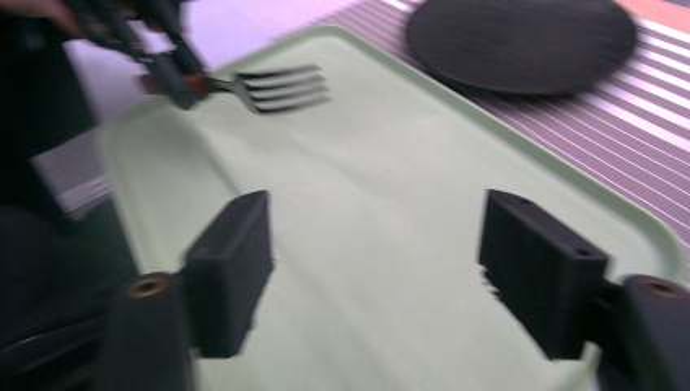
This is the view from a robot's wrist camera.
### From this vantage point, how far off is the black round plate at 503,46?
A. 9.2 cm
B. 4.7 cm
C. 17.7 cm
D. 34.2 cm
D

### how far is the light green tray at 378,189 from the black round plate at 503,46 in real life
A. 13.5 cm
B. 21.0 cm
B

